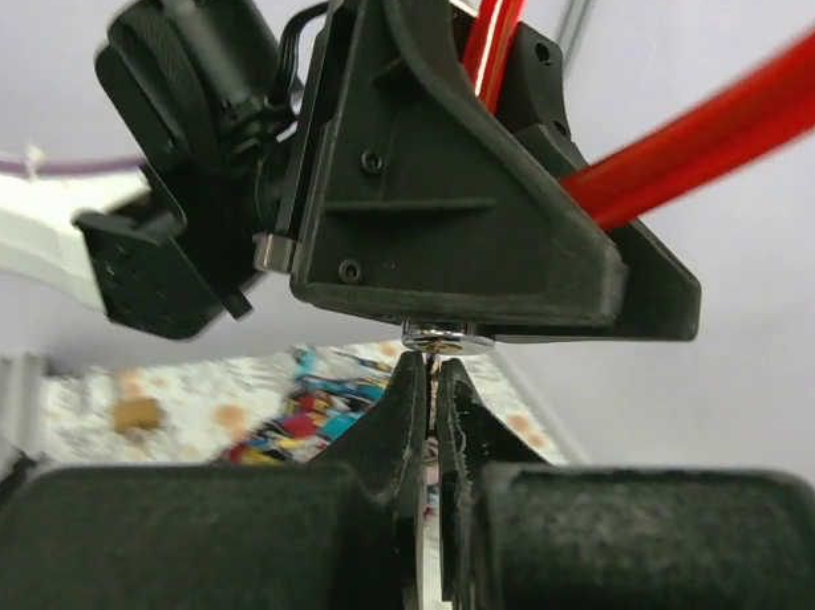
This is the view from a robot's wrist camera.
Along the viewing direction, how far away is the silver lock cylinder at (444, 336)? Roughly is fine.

13cm

